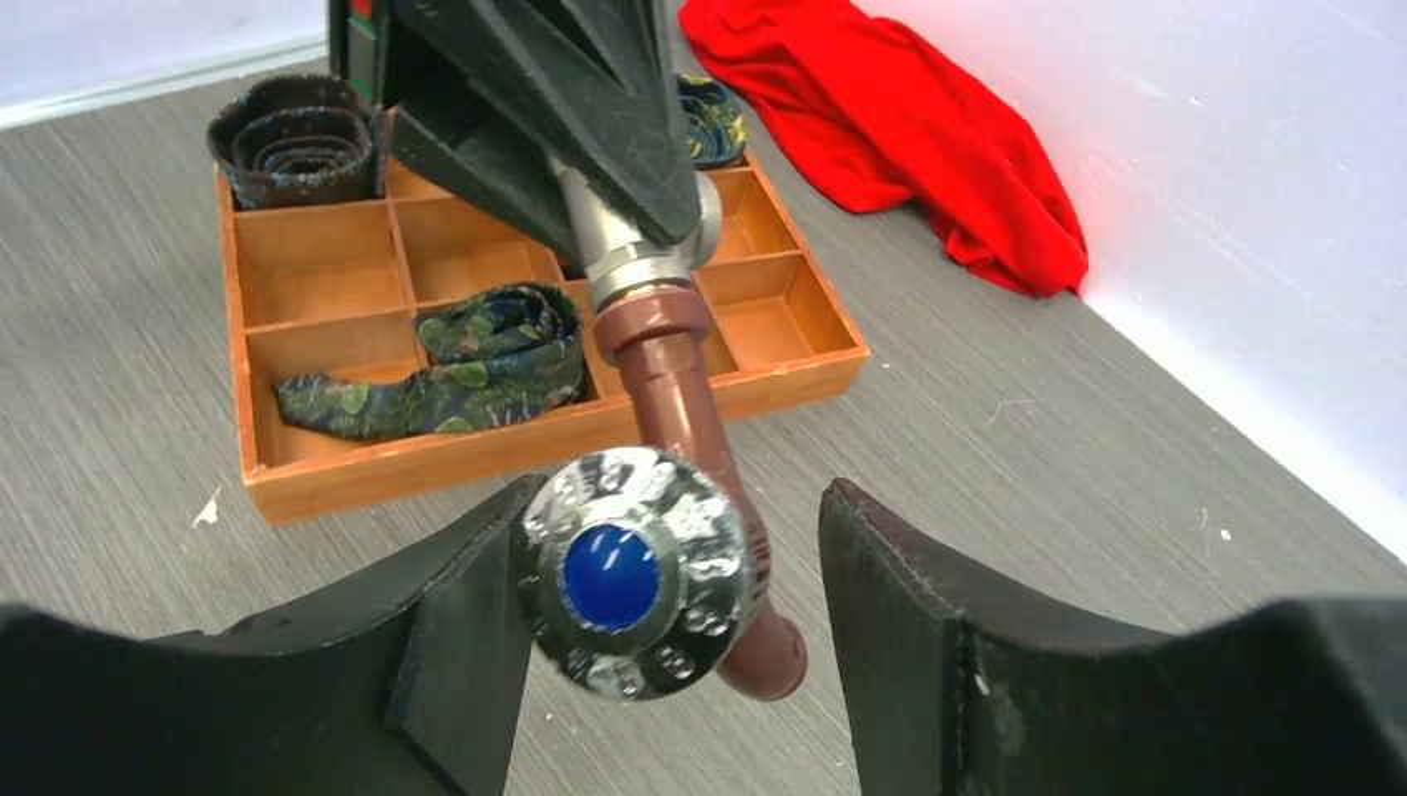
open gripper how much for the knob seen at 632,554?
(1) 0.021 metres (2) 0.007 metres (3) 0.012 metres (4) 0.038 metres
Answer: (4)
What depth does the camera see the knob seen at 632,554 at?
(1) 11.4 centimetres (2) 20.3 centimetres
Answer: (1)
